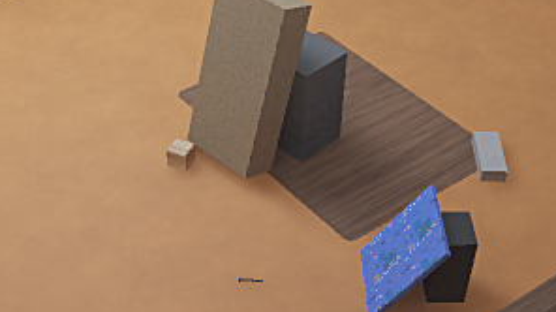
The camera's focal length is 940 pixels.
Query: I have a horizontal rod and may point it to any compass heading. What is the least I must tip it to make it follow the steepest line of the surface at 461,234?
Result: Around 0 degrees.
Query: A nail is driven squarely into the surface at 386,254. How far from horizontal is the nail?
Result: Around 34 degrees.
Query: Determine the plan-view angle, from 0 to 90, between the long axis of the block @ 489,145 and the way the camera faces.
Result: Around 0 degrees.
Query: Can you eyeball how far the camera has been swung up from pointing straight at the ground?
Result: Around 50 degrees.
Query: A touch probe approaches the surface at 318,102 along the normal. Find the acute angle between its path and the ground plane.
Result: Around 0 degrees.
